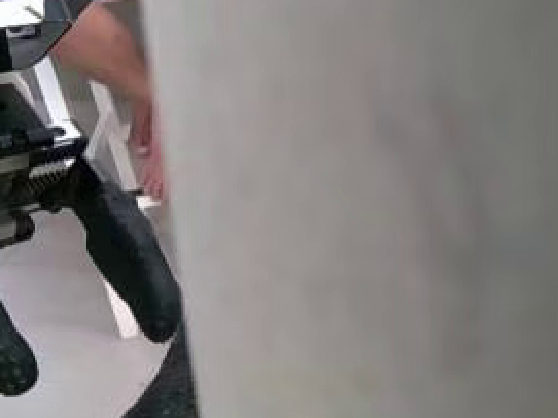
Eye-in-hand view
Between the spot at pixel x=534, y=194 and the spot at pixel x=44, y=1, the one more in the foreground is the spot at pixel x=534, y=194.
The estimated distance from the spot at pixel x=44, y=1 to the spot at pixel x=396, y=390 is 22.8 centimetres.
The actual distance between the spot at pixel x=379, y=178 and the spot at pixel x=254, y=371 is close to 2.0 centimetres.
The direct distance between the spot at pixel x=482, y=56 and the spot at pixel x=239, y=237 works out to 2.2 centimetres.
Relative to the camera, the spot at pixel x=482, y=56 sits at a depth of 4.5 centimetres.
